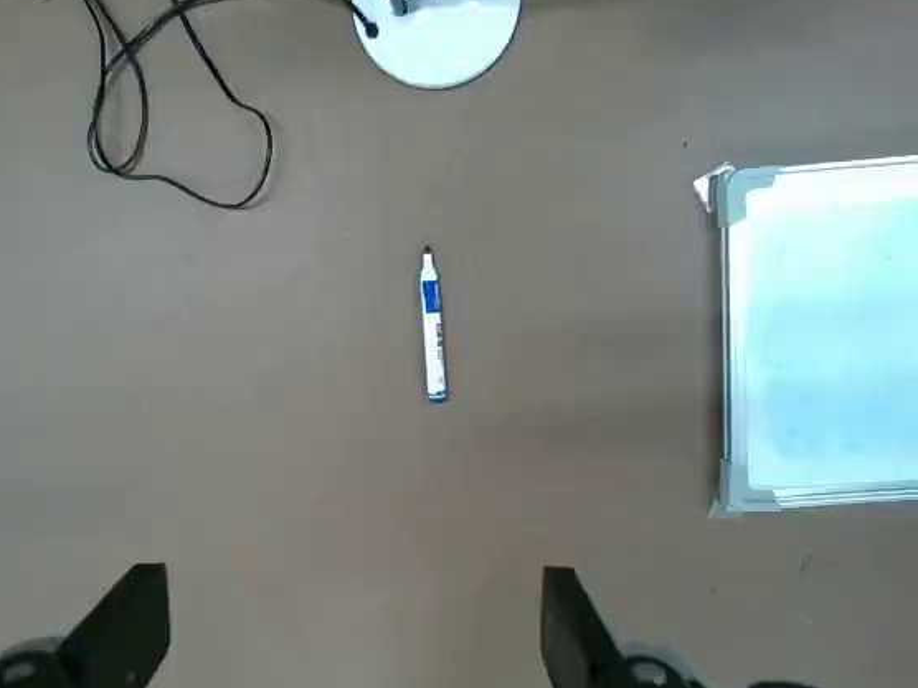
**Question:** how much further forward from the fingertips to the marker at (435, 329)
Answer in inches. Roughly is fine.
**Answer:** That'd be 16 inches.

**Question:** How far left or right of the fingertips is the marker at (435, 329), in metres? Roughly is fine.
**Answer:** Maybe 0.04 metres to the right.

